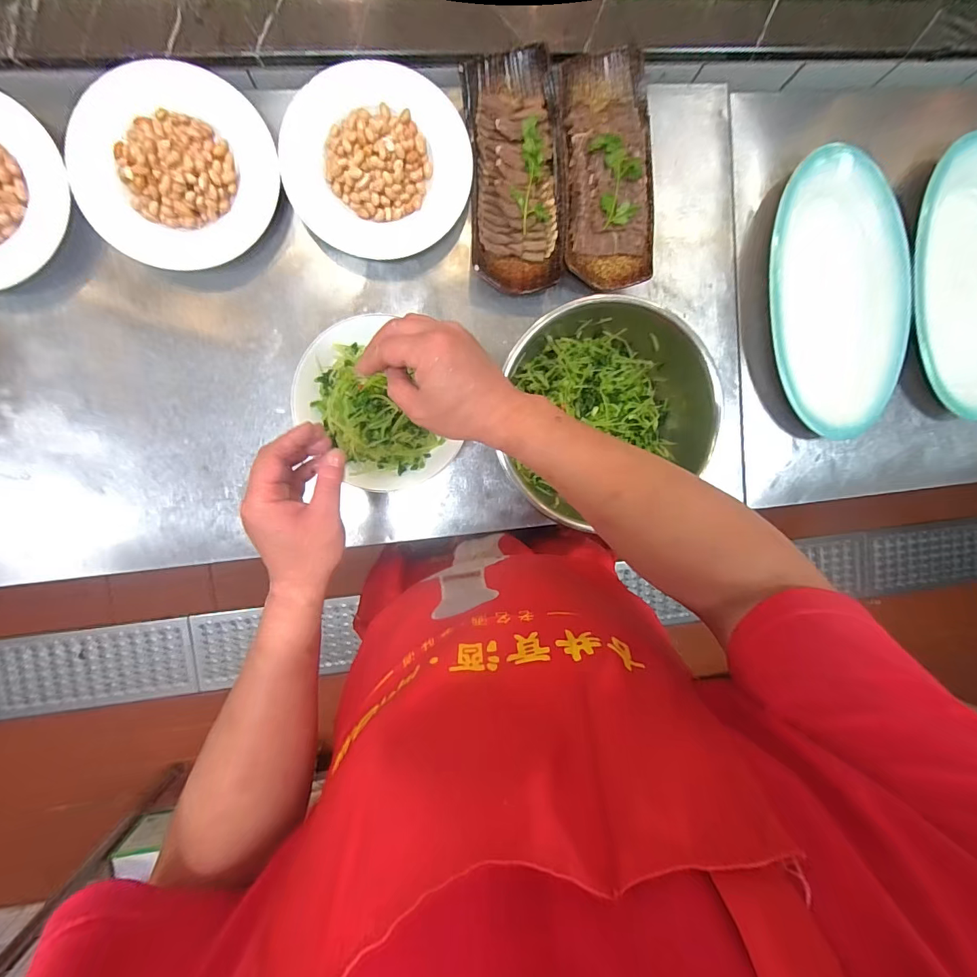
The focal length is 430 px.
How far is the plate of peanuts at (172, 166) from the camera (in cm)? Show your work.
Opposite edges: (64, 162), (278, 162)
Actual size: about 25.8 cm
Size in the image = 278 - 64 = 214 px
Depth = focal length * actual size / size in the image = 430 * 25.8 / 214 = 51.8 cm
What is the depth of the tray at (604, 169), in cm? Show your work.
Opposite edges: (599, 54), (612, 291)
Actual size: about 31.9 cm
Size in the image = sqrt((612 - 599)^2 + (291 - 54)^2) = 237 px
Depth = focal length * actual size / size in the image = 430 * 31.9 / 237 = 57.9 cm
